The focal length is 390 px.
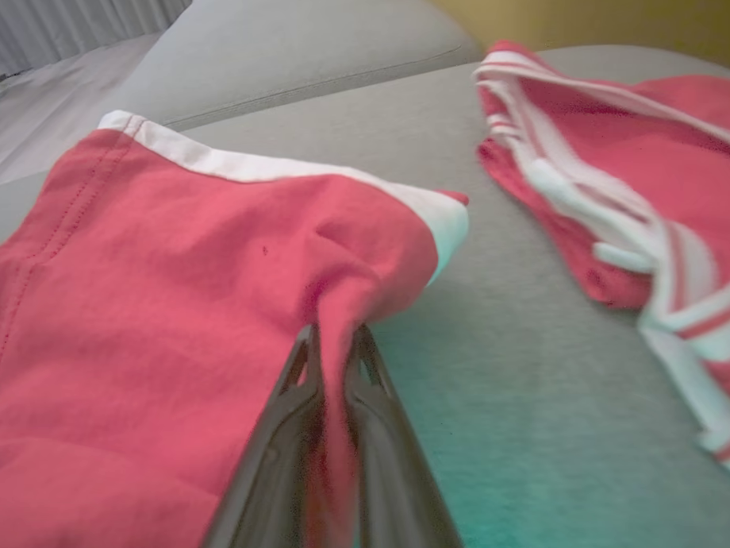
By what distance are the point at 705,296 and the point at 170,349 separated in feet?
0.514

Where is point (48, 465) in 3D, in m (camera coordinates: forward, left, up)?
(0.087, 0.080, -0.048)

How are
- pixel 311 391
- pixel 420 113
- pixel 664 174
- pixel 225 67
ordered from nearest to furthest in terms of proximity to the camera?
pixel 311 391 → pixel 664 174 → pixel 420 113 → pixel 225 67

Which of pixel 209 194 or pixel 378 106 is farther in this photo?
pixel 378 106

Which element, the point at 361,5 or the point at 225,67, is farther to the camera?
the point at 361,5

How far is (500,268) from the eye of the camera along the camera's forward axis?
162 mm

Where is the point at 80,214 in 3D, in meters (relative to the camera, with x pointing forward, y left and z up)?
(0.136, 0.104, 0.022)

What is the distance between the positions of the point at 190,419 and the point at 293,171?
8.8cm

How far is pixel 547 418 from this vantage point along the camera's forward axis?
12.0 centimetres

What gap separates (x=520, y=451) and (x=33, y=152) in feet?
6.847

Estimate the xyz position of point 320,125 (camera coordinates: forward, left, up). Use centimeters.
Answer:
(28.4, 3.2, 10.5)

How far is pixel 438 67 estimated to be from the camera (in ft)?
1.687

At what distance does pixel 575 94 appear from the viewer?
0.191 metres

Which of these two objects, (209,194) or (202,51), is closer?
(209,194)

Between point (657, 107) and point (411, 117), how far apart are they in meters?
0.134

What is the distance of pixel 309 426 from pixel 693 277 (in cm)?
12.5

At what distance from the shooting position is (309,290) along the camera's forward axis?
97mm

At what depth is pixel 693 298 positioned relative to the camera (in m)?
0.121

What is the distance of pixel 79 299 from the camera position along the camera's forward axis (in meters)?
0.116

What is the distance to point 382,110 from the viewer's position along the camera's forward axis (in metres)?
0.289

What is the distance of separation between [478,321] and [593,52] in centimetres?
33.4

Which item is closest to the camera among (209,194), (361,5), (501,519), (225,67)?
(501,519)

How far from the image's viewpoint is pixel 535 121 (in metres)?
0.195
